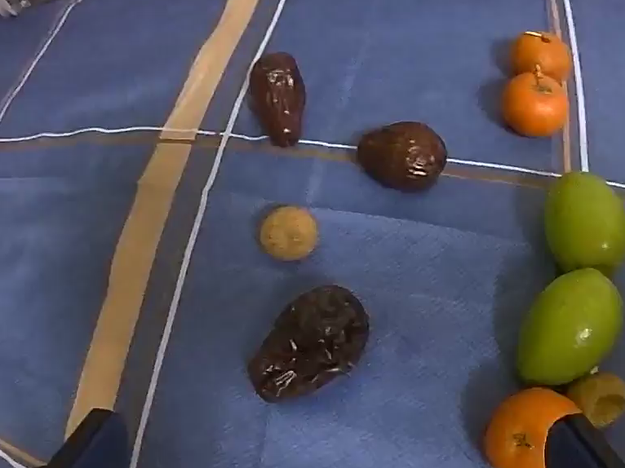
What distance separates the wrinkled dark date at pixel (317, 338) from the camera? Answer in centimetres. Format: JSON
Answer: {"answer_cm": 19.7}
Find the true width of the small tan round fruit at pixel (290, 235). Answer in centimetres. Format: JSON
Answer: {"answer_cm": 2.7}
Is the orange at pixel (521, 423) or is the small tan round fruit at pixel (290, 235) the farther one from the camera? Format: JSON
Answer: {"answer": "small tan round fruit"}
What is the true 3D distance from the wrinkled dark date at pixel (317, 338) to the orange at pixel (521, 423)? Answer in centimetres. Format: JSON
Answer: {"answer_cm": 8.5}
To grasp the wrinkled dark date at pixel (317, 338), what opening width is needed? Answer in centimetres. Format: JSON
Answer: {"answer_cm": 3.5}
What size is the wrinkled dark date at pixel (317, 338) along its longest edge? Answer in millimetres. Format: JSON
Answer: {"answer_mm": 55}
